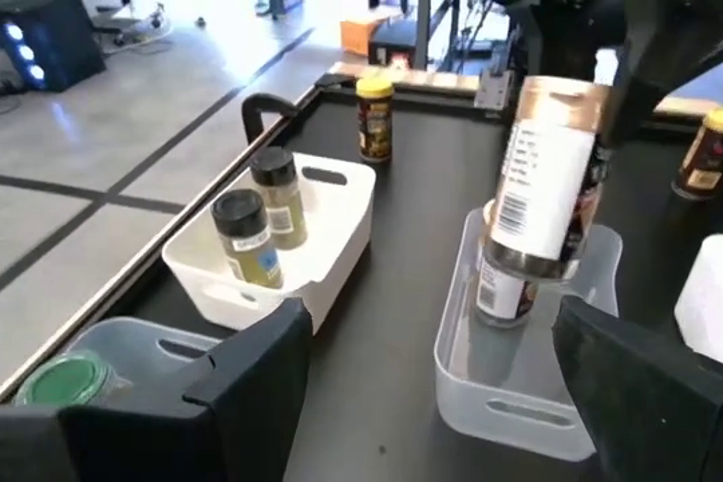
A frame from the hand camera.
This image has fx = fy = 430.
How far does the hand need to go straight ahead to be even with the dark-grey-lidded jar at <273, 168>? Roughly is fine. 33 cm forward.
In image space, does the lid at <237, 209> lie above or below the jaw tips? In the image, the lid at <237, 209> is above the jaw tips.
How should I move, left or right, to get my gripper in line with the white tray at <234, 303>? Looks like left.
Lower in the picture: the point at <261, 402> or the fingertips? In the picture, the point at <261, 402> appears lower than the fingertips.
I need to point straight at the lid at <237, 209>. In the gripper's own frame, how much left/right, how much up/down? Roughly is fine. To line the gripper up with the lid at <237, 209> in its own frame, it should move 15 cm left and 4 cm down.
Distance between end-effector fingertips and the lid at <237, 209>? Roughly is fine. The fingertips are 31 cm from the lid at <237, 209>.
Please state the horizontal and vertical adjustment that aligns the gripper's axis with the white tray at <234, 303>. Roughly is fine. The alignment correction needed for the white tray at <234, 303> in the gripper frame is 15 cm left and 12 cm down.
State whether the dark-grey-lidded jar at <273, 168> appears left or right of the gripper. Left, as far as I can tell.
